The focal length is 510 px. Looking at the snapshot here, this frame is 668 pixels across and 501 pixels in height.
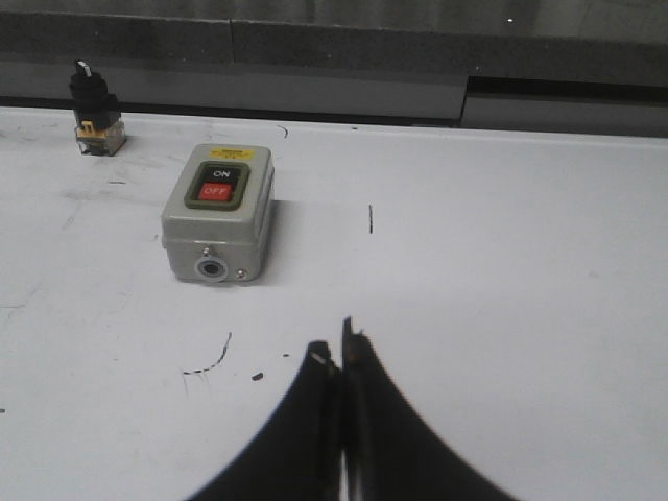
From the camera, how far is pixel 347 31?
0.454m

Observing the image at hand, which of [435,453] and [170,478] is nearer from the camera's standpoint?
[435,453]

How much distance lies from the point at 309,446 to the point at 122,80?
508 mm

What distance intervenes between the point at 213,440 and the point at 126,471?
0.039 metres

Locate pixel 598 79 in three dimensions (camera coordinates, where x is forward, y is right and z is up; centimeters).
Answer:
(47.2, 24.4, 14.4)

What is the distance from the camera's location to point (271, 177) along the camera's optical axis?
37.3 cm

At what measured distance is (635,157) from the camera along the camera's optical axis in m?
0.485

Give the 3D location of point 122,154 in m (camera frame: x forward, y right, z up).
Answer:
(0.452, -0.182, 0.073)

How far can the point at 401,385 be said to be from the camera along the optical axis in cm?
27.5

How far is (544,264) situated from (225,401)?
0.761ft

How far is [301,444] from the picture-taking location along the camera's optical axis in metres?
0.072

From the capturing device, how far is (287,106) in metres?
0.519

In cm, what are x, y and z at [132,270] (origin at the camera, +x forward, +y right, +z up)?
(33.7, -13.0, -2.1)

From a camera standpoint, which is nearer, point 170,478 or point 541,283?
point 170,478

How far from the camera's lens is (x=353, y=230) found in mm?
383

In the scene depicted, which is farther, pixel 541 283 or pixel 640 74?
pixel 640 74

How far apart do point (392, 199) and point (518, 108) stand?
7.50 inches

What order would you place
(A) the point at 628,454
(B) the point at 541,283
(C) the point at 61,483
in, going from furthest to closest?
1. (B) the point at 541,283
2. (A) the point at 628,454
3. (C) the point at 61,483

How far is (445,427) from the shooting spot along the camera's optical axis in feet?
0.842

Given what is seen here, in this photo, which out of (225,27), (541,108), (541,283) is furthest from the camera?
(541,108)

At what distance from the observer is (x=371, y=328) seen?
30.6cm

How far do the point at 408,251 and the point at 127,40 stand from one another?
320 millimetres

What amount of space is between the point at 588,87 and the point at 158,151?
0.411 m
